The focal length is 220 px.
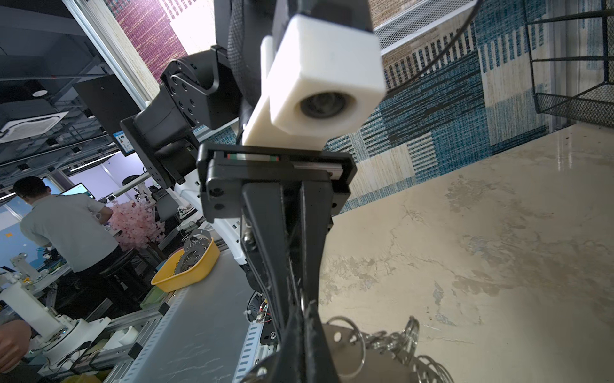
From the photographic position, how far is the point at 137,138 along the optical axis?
1.146 feet

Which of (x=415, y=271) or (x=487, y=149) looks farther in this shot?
(x=487, y=149)

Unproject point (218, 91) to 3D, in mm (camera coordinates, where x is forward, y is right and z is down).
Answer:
(197, -77, -83)

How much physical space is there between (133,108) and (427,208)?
3.183 feet

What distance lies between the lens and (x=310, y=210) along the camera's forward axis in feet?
0.397

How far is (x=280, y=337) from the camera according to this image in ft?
0.333

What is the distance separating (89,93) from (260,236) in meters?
0.909

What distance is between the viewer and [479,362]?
0.272m

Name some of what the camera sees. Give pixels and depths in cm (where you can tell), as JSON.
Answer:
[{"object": "yellow parts tray", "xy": [189, 268], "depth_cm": 74.0}, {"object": "monitor", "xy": [74, 191]}, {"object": "man", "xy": [66, 228]}]

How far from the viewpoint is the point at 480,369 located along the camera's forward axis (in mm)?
267

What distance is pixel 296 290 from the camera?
105 millimetres

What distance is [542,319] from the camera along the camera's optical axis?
0.904ft

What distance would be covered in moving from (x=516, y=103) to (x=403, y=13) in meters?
0.386

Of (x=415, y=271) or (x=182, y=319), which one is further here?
(x=182, y=319)

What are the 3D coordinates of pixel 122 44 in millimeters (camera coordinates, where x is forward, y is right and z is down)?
(609, -512, -381)

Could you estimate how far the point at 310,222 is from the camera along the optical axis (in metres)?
0.119

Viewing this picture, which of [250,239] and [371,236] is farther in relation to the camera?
[371,236]

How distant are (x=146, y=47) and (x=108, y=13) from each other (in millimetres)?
111
